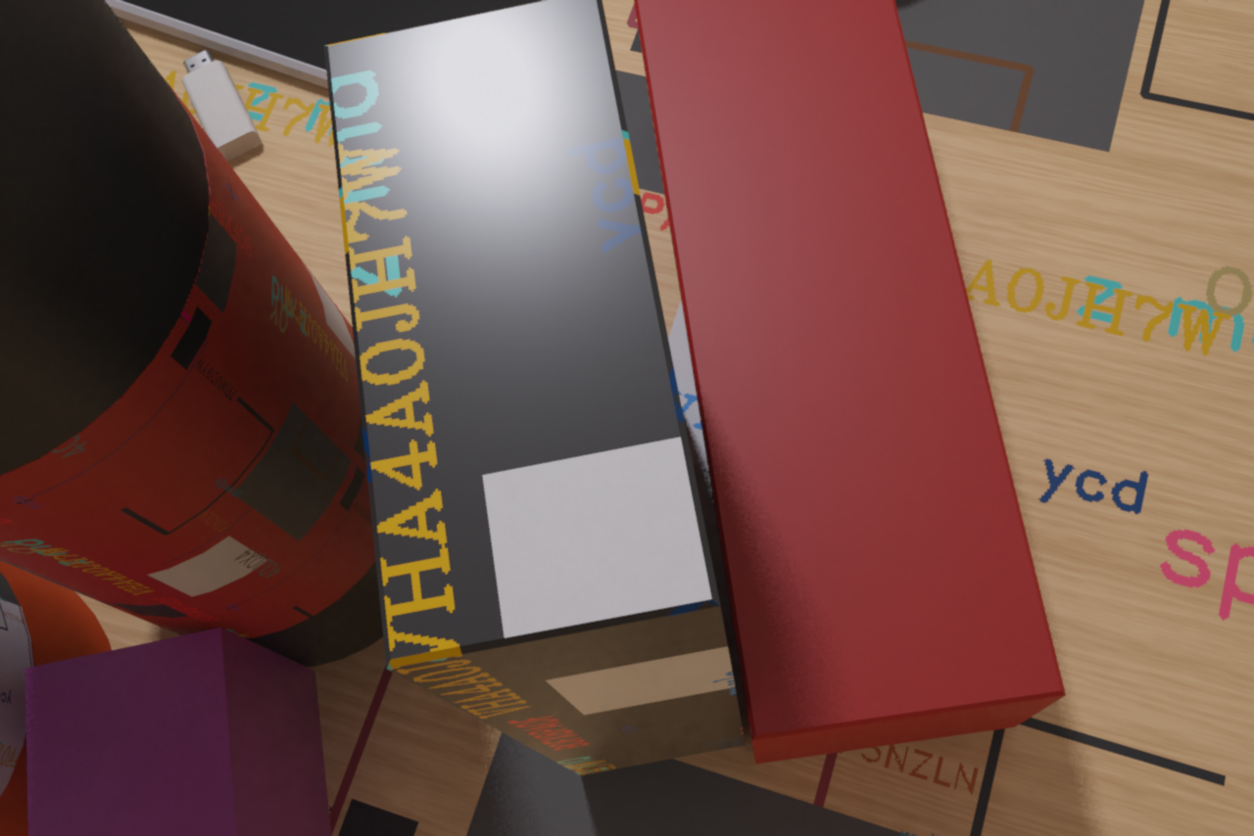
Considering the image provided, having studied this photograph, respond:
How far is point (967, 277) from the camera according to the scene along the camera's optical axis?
329 mm

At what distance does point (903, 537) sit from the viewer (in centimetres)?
25.2

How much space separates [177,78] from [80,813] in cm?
21.8

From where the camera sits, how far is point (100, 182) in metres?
0.15

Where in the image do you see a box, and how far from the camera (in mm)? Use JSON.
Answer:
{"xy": [523, 393], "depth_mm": 156}

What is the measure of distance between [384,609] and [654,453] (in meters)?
0.04

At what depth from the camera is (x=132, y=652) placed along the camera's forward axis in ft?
0.85

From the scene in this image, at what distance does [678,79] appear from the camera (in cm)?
29.3

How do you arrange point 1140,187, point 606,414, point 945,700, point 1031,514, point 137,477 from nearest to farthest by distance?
point 606,414 < point 137,477 < point 945,700 < point 1031,514 < point 1140,187

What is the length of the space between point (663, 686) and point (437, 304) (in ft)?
0.23

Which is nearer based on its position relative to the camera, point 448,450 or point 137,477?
point 448,450

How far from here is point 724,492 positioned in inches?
10.20

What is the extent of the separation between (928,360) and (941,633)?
5.6 cm

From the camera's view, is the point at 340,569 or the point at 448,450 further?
the point at 340,569

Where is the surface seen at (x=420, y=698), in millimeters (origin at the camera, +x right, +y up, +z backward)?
(-49, -67, -307)

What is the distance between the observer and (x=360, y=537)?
26.5 cm

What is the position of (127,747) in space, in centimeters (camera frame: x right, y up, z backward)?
(-9.8, -6.4, -25.2)

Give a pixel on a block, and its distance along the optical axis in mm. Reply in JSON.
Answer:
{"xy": [839, 383], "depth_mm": 264}

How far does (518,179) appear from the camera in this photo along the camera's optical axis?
0.17 metres
